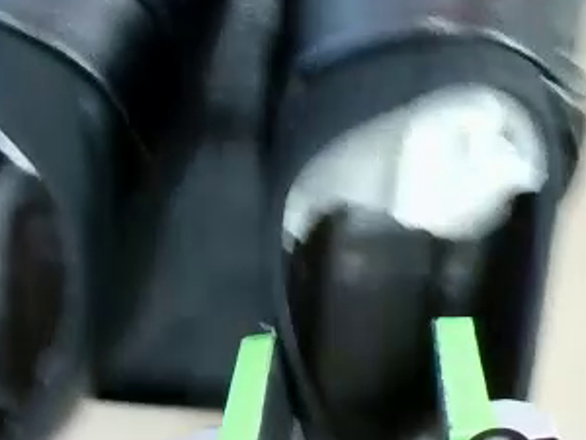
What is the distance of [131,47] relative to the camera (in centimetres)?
14.5

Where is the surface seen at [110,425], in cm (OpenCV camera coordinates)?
(-8.3, 9.3, 30.7)

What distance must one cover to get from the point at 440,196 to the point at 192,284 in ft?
0.385

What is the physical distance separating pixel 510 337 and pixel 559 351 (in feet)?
0.596

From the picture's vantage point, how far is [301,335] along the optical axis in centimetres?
14.5

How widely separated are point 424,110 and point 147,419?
23.0 cm

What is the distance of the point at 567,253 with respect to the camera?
12.08 inches

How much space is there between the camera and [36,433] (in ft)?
0.532

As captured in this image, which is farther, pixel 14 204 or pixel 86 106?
pixel 14 204

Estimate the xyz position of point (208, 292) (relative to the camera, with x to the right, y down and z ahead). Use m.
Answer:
(-0.029, 0.024, 0.238)

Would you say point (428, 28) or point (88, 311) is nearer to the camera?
point (428, 28)

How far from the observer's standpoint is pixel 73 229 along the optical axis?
0.446 feet

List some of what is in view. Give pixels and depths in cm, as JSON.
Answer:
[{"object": "black dress shoe", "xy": [426, 22], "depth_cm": 12.4}]

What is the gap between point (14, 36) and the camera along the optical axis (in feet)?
0.419

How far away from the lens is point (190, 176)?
0.752ft

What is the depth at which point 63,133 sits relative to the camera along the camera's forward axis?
132mm

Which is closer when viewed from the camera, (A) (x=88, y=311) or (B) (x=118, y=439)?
(A) (x=88, y=311)

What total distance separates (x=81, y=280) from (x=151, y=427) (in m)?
0.184
